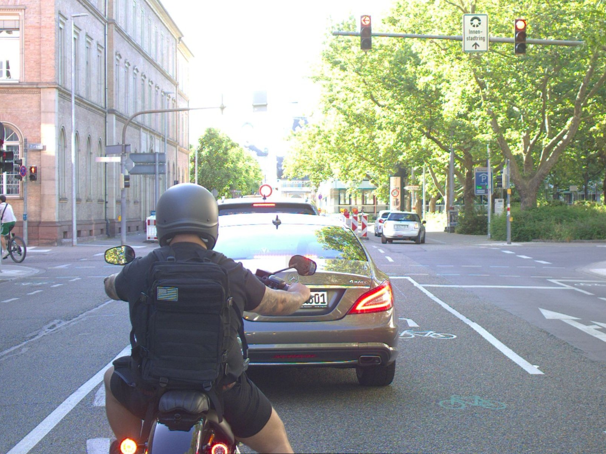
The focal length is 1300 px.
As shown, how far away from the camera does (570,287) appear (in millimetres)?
24956

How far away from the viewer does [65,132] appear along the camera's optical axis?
48342 mm

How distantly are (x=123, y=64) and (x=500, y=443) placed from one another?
5392 cm

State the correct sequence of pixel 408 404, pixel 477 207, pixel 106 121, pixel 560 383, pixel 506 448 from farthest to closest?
pixel 477 207, pixel 106 121, pixel 560 383, pixel 408 404, pixel 506 448

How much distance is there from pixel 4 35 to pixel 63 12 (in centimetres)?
244

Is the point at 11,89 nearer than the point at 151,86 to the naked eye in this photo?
Yes

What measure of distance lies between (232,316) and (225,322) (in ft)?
0.39

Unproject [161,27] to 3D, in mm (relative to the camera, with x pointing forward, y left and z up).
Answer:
(76287, 8295, 11693)

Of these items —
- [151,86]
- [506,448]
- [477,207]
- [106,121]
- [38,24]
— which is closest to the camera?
[506,448]

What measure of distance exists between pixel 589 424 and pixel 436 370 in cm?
303

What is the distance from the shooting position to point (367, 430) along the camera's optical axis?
28.9 ft

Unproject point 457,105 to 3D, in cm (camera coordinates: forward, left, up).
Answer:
(5935, -707, 552)

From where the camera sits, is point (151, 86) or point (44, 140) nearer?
point (44, 140)

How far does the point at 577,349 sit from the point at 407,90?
57460 mm

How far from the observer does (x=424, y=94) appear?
7055 cm

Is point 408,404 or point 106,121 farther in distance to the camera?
point 106,121

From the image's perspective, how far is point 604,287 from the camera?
82.5ft

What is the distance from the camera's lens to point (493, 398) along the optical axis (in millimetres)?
10349

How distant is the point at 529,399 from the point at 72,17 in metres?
41.7

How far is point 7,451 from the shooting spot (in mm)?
8156

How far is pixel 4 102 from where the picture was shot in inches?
1905

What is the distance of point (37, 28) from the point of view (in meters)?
48.3

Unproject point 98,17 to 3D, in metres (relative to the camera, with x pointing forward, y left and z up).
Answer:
(55.32, 8.71, 8.85)
